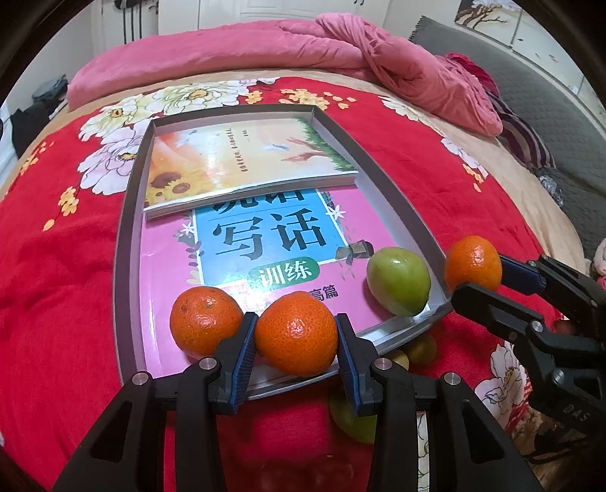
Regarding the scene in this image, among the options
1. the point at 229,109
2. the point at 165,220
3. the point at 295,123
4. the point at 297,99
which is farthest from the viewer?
the point at 297,99

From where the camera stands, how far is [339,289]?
160 millimetres

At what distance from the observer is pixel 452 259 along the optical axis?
9.9cm

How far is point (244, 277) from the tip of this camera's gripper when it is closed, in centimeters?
4.8

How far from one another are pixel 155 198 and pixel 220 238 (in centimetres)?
6.9

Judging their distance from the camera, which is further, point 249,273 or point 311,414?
point 249,273

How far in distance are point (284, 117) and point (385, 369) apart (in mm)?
307

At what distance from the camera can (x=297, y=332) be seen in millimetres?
95

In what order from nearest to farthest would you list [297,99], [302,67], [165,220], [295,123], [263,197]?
[165,220], [263,197], [295,123], [297,99], [302,67]

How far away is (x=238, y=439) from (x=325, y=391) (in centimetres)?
6.1

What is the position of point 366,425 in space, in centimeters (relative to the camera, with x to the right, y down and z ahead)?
(3.7, 9.0, 9.9)

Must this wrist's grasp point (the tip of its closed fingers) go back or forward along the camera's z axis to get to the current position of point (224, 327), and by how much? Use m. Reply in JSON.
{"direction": "back", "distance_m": 0.025}

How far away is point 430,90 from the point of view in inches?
16.70

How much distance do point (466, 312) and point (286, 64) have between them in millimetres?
692

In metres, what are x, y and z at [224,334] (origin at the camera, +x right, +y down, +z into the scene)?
(-0.036, 0.036, 0.104)

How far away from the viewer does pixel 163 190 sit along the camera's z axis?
0.170 m

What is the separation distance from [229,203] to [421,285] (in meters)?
0.159

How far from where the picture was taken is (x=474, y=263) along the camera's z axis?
0.292 feet

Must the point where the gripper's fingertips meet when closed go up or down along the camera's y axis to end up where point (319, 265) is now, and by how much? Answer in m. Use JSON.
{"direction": "up", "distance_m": 0.030}

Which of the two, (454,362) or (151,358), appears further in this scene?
(454,362)

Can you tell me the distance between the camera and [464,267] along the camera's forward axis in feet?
0.304

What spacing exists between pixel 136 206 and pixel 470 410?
0.235m

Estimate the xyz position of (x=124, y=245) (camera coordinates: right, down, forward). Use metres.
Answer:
(-0.118, -0.009, 0.126)

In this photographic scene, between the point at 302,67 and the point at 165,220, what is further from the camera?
the point at 302,67

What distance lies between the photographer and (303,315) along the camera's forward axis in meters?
0.100

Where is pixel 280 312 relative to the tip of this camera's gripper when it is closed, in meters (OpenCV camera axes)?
(-0.008, -0.011, -0.029)

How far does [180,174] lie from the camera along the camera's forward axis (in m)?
0.185
